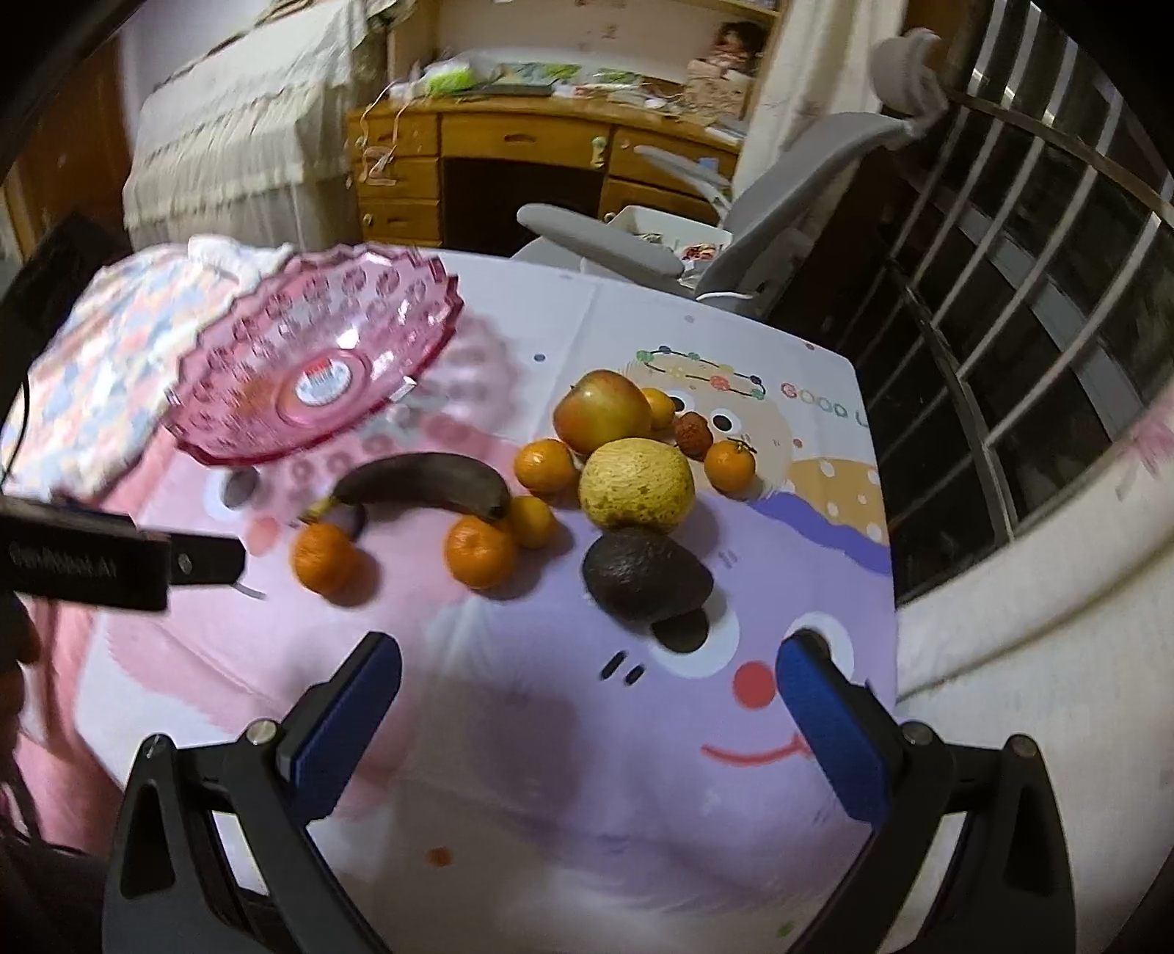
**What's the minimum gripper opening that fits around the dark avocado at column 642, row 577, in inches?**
Close to 2.8 inches.

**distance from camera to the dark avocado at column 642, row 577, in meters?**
Roughly 0.245 meters from the viewpoint.

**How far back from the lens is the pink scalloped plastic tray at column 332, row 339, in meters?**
Depth: 0.370 meters.

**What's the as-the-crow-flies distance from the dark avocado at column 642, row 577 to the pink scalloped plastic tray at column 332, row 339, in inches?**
Best guess: 14.6 inches.

